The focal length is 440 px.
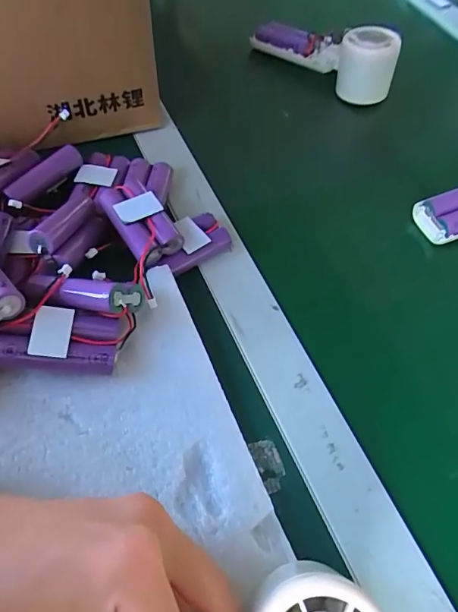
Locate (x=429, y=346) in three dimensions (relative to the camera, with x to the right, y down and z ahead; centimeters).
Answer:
(27.3, 5.5, 60.4)

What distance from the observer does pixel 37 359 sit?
24.8 centimetres

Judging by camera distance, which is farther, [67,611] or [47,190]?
[47,190]

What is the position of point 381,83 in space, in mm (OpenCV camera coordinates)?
(153, -223, 446)

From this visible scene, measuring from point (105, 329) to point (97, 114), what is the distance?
212 mm

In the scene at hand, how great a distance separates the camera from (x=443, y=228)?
1.179 feet

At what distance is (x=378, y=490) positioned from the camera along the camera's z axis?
0.257 meters

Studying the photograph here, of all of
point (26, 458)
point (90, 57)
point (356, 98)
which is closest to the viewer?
point (26, 458)

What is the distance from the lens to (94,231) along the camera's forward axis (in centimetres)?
32.6

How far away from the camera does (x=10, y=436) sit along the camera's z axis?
9.80 inches

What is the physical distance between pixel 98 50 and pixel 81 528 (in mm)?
406

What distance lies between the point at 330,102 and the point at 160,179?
0.781ft

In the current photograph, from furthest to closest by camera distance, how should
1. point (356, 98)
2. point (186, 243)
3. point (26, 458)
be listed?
point (356, 98) > point (186, 243) > point (26, 458)

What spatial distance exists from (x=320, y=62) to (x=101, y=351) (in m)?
0.396

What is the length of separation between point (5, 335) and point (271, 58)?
1.380 ft

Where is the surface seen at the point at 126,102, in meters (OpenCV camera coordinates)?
(-0.087, -0.173, 0.377)

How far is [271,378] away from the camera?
0.295 meters

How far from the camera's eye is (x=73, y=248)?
301 millimetres

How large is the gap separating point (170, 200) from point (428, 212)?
0.707ft

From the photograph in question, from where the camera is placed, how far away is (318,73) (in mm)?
479

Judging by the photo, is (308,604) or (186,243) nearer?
(308,604)

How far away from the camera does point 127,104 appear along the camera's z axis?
38.1 cm

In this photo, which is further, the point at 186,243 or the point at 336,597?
the point at 186,243
